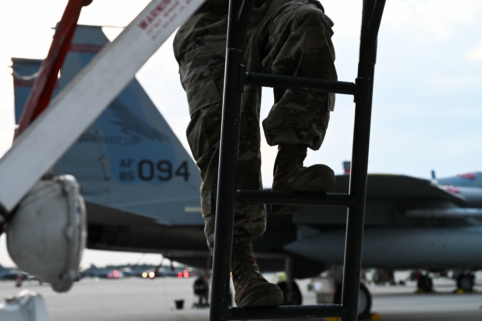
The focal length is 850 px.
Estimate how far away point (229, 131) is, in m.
2.533
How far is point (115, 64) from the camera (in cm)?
244.2
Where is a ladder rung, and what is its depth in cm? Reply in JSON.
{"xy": [293, 197], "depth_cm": 265.5}
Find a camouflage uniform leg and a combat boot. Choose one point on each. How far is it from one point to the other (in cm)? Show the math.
Camouflage uniform leg: pixel (207, 120), depth ≈ 292.7 cm
Combat boot: pixel (298, 175), depth ≈ 273.9 cm
Offset across the image ≈ 35.6 cm
Depth offset = 292.7 - 273.9 = 18.8 cm
Total distance = √(offset across the image² + depth offset²) = √(35.6² + 18.8²) = 40.3 cm
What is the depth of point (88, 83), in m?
2.416
